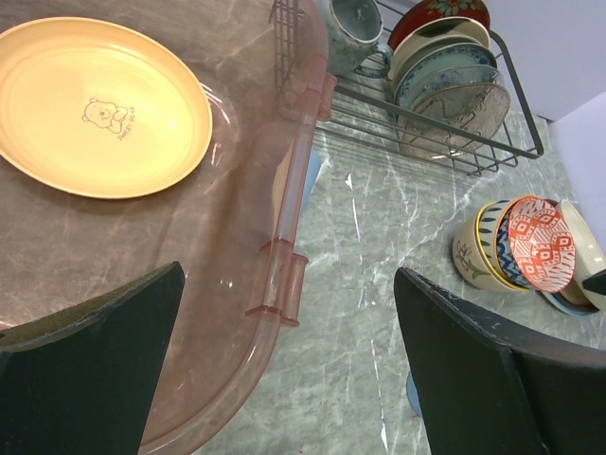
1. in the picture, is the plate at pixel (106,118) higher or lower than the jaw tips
higher
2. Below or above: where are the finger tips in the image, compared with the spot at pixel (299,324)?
above
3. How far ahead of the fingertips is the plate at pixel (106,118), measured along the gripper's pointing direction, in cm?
about 23.3 centimetres
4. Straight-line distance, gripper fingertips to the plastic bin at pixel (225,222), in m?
about 0.242 metres
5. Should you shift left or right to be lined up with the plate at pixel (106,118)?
left
